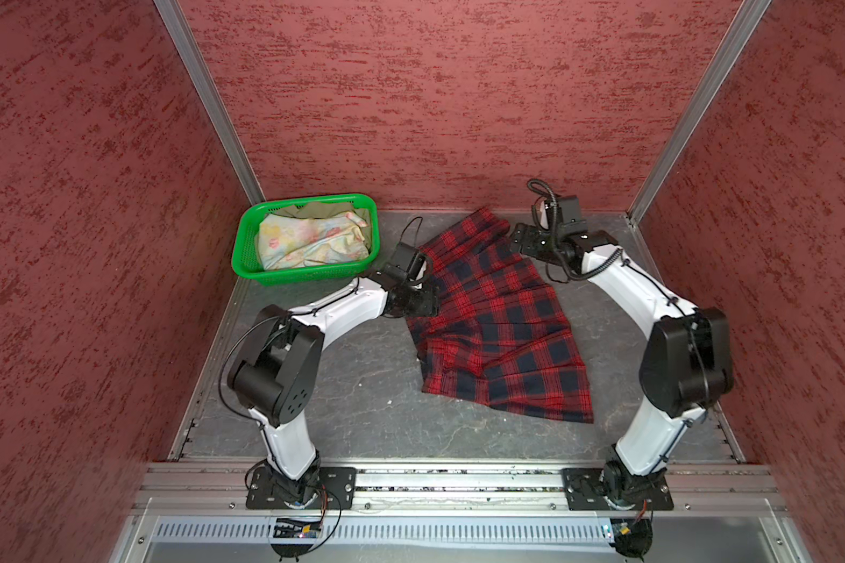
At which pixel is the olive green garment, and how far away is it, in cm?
(311, 210), 113.2 cm
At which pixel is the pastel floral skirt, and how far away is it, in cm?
(328, 237), 106.8 cm
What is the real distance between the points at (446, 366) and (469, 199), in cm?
57.8
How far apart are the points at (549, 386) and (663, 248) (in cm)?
59.2
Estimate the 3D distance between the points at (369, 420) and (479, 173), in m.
0.73
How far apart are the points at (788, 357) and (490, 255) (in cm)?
65.5
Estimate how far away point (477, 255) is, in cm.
106.0
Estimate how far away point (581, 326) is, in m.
0.99
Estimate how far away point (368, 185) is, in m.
1.19
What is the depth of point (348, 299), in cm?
59.5
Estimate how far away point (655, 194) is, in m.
1.19
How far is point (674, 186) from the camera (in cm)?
110.3
